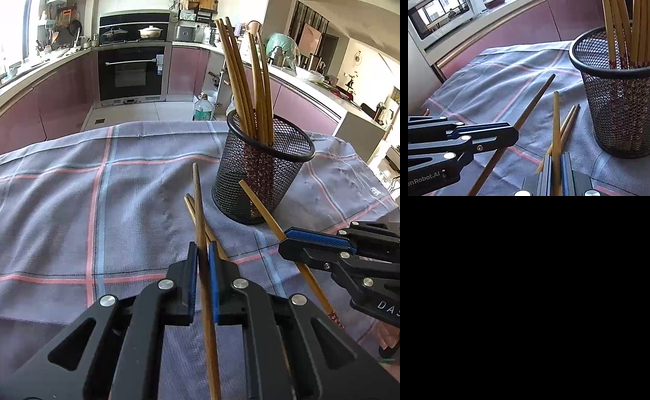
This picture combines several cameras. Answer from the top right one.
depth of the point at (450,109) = 36.0 centimetres.
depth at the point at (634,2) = 13.0 centimetres.
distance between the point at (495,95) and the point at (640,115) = 24.5 centimetres.
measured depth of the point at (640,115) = 11.6 centimetres.
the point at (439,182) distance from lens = 9.3 centimetres.
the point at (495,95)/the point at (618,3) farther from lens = The point at (495,95).
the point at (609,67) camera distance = 16.0 centimetres.
